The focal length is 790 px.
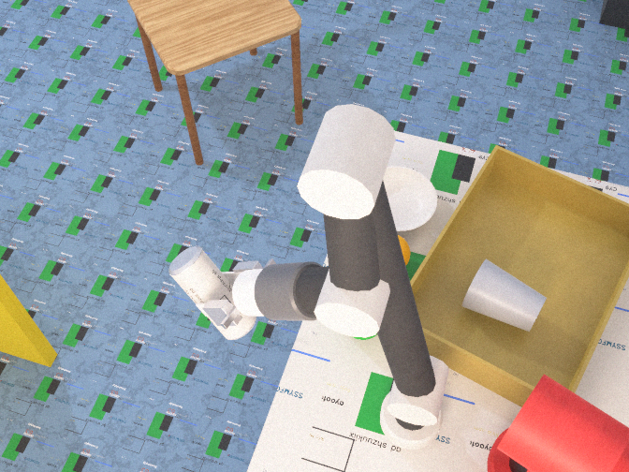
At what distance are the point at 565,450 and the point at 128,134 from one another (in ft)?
7.267

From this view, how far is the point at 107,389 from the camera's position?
7.389ft

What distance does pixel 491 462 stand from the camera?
1.163 metres

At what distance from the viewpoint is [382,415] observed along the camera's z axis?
120.3 cm

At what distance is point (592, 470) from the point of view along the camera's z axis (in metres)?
0.808

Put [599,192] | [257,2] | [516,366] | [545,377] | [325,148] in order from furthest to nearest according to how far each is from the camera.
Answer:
[257,2] → [599,192] → [516,366] → [545,377] → [325,148]

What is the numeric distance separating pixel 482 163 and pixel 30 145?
71.02 inches

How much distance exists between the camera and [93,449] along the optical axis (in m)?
2.160

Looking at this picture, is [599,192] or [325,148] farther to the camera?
[599,192]

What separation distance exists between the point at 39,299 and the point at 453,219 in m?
1.532

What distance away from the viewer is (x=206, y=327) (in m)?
2.351

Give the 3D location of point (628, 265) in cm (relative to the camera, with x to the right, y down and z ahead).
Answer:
(52.6, 4.9, 131.4)

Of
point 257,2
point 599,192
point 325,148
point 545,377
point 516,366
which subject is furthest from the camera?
point 257,2

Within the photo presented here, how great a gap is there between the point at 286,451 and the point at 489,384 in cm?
33.5

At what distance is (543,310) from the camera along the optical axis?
4.356 ft

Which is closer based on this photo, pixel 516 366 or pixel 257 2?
pixel 516 366

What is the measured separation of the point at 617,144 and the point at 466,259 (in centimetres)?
156.6

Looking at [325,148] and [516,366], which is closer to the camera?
[325,148]

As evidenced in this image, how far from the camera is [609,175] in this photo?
2627 millimetres

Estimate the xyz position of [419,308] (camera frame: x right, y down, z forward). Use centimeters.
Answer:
(17.9, 12.3, 133.3)

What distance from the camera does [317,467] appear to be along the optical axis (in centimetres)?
119.5

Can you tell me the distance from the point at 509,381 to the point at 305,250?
1.344 meters

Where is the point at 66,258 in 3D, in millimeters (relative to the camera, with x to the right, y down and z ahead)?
(-780, 72, 2486)
